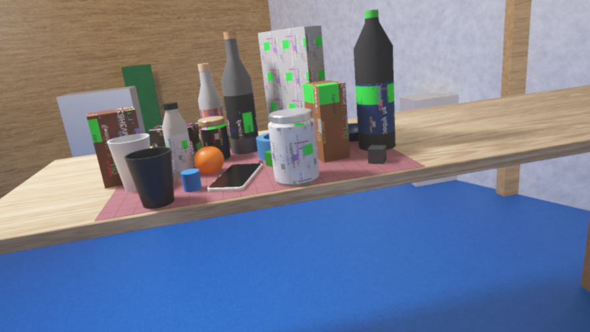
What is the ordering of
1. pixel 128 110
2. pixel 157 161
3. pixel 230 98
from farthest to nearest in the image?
1. pixel 230 98
2. pixel 128 110
3. pixel 157 161

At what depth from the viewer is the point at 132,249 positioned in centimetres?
258.0

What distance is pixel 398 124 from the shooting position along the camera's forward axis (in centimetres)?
118.8

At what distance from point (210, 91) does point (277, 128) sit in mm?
393

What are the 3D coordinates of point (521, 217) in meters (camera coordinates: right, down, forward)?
(1.395, 0.318, 2.459)

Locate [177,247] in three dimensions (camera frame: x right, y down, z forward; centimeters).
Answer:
(-74.8, 51.7, 254.3)

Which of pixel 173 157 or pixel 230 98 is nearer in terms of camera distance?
pixel 173 157

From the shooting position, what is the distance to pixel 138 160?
2.244 feet

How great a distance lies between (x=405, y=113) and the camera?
1.327m

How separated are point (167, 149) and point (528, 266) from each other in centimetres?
192.4

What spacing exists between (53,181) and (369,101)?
77.8 cm

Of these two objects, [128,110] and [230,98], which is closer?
[128,110]

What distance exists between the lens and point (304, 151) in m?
0.743

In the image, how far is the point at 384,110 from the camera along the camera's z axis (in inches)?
35.69

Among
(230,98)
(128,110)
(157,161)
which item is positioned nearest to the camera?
(157,161)

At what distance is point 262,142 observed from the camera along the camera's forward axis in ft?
3.085

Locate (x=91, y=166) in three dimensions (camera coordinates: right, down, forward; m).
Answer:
(-0.545, 0.001, 1.073)

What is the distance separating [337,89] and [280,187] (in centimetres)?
25.2

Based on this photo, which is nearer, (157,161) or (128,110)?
(157,161)

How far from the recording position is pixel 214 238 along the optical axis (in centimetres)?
260.7

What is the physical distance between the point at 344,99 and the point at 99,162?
54.0 centimetres

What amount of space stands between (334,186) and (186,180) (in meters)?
0.289

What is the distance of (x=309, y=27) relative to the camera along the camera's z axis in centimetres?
90.1
